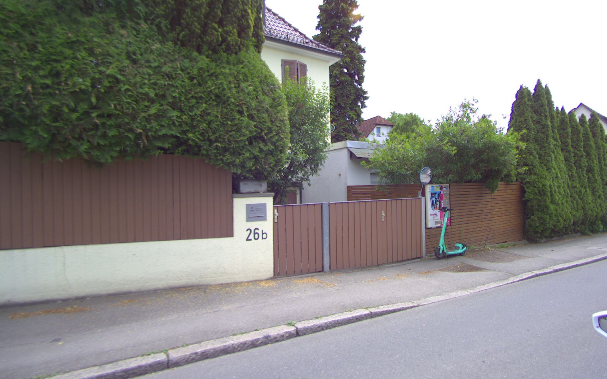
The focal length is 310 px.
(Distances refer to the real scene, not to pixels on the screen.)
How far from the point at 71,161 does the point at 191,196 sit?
1.53 metres

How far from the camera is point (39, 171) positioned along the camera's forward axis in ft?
12.7

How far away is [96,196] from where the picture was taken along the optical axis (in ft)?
13.6

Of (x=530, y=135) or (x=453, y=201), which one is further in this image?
(x=530, y=135)

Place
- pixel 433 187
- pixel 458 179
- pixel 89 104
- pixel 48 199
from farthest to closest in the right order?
pixel 458 179 > pixel 433 187 > pixel 48 199 > pixel 89 104

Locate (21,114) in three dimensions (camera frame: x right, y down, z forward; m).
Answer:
(-3.04, -0.80, 3.33)

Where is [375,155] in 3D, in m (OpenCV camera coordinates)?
(2.05, -1.03, 9.13)

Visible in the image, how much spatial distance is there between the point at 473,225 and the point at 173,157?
800 cm

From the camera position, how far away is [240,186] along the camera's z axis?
5130mm

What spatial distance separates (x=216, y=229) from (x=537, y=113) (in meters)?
11.0

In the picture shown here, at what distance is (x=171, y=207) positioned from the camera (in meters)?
4.59

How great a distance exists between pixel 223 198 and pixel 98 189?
5.44 feet

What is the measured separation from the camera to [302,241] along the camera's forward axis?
587 centimetres

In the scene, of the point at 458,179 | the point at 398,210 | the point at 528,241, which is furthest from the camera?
the point at 528,241

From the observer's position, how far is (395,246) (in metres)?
7.08

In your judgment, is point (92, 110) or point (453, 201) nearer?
point (92, 110)

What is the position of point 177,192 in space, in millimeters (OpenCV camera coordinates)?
(-1925, 16, 4653)

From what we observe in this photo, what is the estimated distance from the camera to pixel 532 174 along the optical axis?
992 cm

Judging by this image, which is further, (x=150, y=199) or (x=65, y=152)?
(x=150, y=199)

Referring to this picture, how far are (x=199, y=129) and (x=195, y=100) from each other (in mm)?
382

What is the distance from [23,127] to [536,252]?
10.6 m

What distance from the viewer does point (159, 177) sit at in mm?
4507

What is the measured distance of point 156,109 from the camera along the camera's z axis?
3.95 metres
